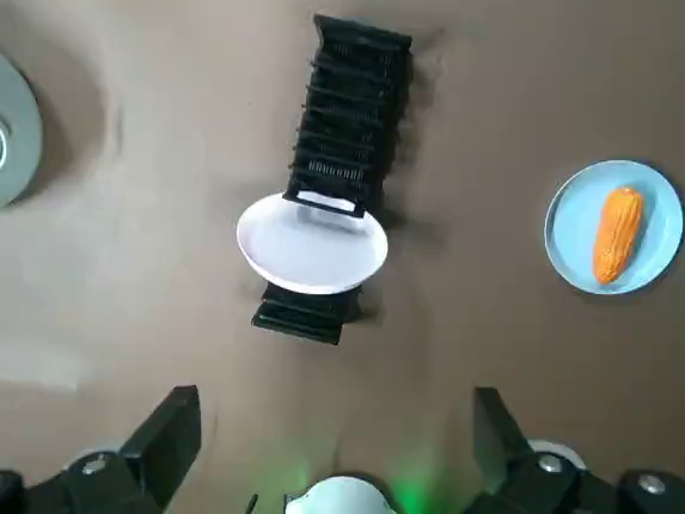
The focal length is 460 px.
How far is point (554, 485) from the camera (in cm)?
8.9
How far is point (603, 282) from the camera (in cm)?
62.7
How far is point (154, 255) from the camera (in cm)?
68.0
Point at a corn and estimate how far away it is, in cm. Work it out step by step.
Position in the image: (615, 233)
Opposite edges: (607, 284), (627, 188)
Span in pixels = √((627 − 607)² + (284 − 188)²) = 98 px
Actual span ≈ 13.0 cm
Distance from the camera = focal length × actual span ÷ span in pixels = 460 × 13.0 ÷ 98 = 61.0 cm
